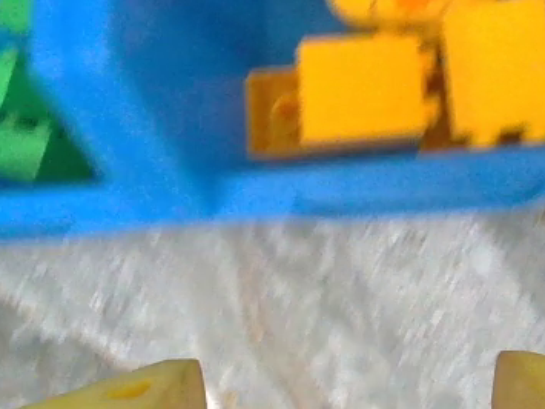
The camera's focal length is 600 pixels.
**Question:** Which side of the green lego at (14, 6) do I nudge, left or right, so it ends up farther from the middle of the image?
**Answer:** right

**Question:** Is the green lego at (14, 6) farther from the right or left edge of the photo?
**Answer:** right

